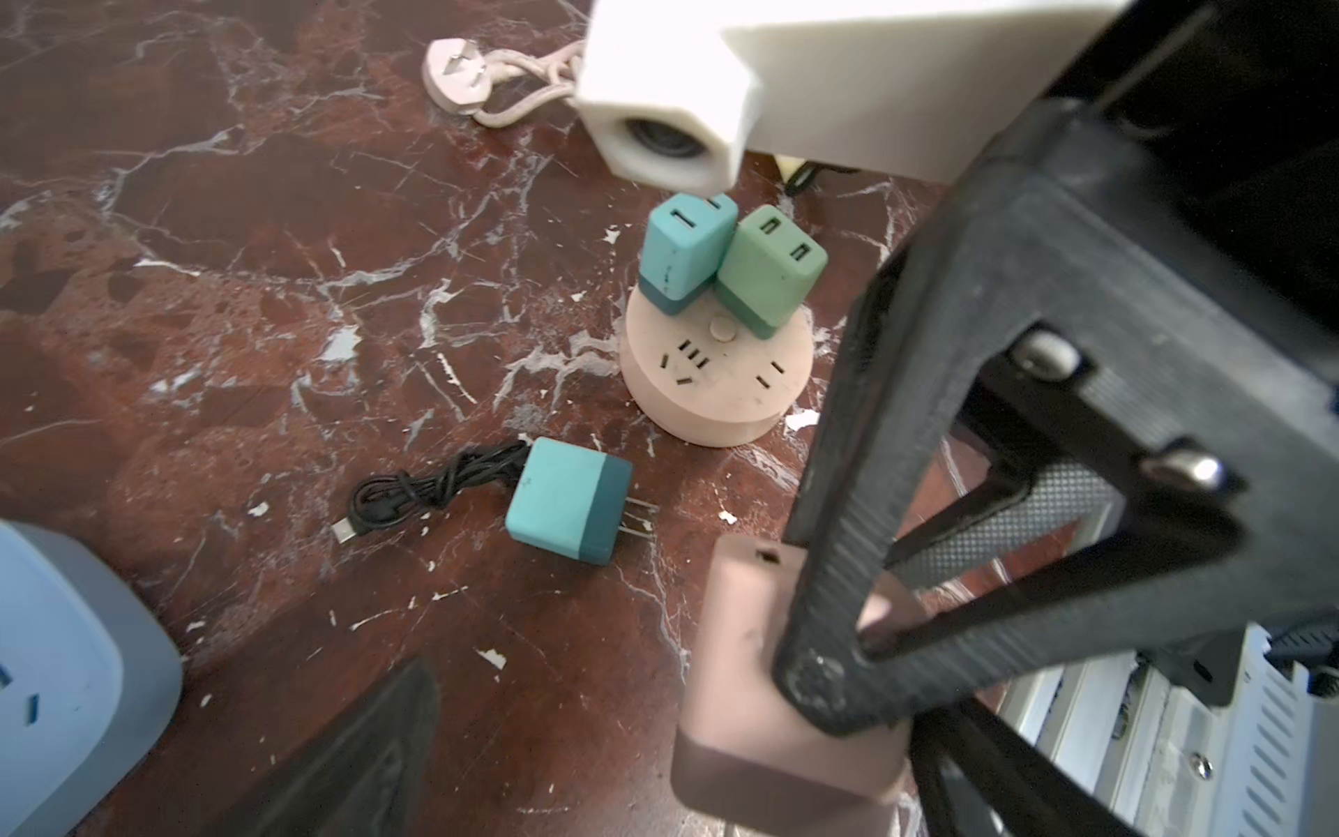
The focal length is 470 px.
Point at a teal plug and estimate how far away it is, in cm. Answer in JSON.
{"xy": [565, 515], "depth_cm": 19.2}
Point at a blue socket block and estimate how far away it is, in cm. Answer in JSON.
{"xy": [690, 228], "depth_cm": 20.8}
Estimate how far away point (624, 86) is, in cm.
8.7
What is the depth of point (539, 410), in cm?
23.6
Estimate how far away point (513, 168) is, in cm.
30.0
